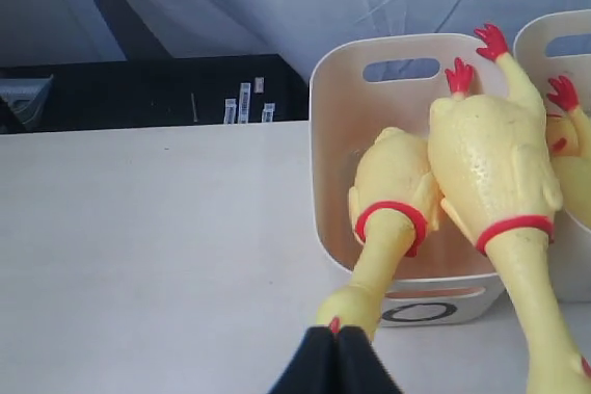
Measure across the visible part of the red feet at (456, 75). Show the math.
Actual size ≈ 2.6 cm
Opposite edges: (445, 73), (471, 79)
Size in pixels = sqrt((471 - 445)^2 + (79 - 73)^2) = 27 px
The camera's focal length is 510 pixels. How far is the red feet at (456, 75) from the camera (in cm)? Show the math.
Distance from the camera = focal length * actual size / size in pixels = 510 * 2.6 / 27 = 49.1 cm
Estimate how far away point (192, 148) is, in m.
0.62
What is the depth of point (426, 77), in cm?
55.0
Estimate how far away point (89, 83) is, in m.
0.94
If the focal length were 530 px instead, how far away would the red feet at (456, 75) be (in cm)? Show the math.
Distance from the camera = focal length * actual size / size in pixels = 530 * 2.6 / 27 = 51.0 cm
